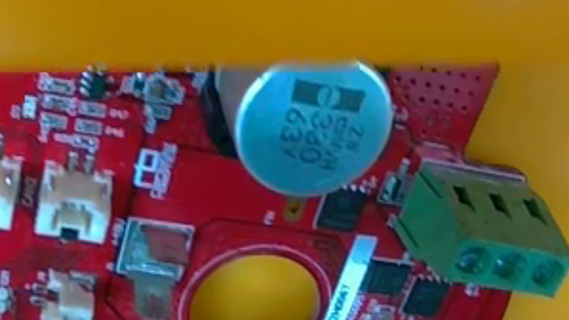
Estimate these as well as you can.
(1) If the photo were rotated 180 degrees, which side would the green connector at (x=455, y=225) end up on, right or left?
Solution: Left
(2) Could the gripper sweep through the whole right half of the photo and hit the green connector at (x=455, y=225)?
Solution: Yes
